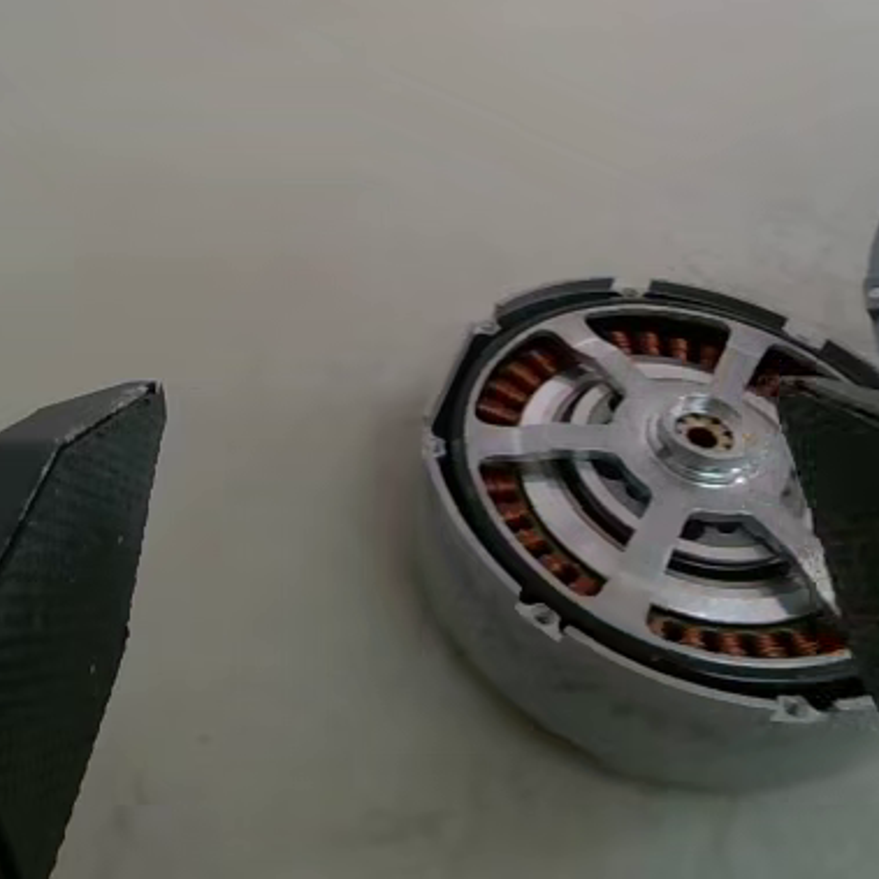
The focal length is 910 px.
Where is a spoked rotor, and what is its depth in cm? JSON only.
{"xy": [673, 465], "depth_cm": 15.8}
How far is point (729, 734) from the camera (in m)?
0.131
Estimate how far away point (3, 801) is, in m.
0.063
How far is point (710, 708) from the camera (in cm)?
12.8
